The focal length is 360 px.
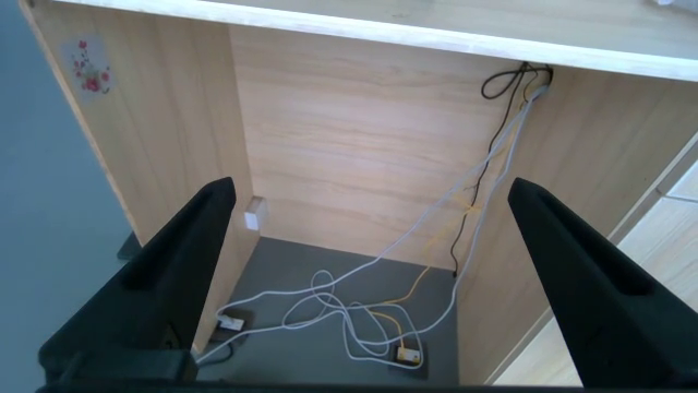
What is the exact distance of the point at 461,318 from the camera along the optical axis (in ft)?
3.597

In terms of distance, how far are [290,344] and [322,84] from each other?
74.3 cm

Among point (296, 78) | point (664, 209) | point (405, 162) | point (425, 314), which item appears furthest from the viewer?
point (425, 314)

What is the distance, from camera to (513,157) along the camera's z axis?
0.893m

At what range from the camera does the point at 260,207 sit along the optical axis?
1.145 m

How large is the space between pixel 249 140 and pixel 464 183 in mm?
620

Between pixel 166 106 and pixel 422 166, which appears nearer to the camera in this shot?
pixel 166 106

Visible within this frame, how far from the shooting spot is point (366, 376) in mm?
1036

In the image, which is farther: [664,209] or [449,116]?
[449,116]

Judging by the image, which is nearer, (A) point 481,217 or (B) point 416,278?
(A) point 481,217

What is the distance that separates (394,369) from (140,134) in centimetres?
88.5

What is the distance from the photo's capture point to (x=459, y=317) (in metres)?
1.110

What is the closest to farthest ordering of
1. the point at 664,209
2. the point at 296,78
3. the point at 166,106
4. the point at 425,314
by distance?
the point at 664,209 → the point at 166,106 → the point at 296,78 → the point at 425,314

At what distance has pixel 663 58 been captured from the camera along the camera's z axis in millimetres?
320

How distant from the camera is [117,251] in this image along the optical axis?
1.246 metres

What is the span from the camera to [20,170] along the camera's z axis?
1.426 meters

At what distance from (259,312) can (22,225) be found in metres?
0.926

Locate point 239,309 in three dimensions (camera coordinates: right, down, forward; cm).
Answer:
(-33.3, 34.3, 112.8)

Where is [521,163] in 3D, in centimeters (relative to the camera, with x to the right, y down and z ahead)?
(40.8, -8.4, 83.7)

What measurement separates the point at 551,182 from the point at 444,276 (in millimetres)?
609

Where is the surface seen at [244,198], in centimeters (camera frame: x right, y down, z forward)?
(-31.3, -0.4, 112.0)

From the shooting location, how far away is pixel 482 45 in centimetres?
33.3

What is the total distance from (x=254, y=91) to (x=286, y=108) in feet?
0.297
